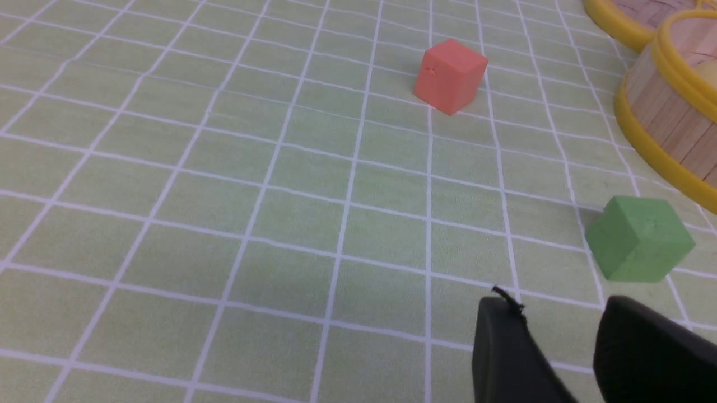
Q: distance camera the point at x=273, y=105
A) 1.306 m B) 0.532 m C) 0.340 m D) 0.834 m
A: C
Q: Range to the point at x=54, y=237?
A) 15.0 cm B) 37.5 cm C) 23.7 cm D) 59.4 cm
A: C
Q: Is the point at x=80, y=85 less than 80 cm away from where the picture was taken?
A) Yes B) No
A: A
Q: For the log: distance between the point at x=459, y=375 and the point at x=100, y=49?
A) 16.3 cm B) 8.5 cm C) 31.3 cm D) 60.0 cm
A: C
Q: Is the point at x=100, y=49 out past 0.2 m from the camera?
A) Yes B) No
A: A
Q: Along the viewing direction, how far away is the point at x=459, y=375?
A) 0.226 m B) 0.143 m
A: A
